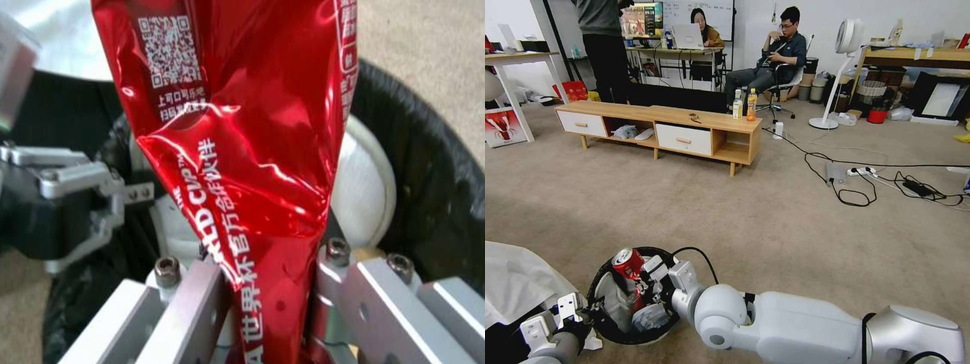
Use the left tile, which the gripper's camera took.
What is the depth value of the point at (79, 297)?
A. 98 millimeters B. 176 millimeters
B
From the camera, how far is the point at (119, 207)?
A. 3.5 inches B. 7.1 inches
B
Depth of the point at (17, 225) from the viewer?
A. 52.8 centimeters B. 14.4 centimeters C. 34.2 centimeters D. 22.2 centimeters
B
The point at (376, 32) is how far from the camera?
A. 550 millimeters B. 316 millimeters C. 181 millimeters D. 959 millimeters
D
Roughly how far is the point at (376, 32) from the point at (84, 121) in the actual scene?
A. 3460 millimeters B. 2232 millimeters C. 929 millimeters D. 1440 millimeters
C
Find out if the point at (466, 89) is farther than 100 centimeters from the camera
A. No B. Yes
A
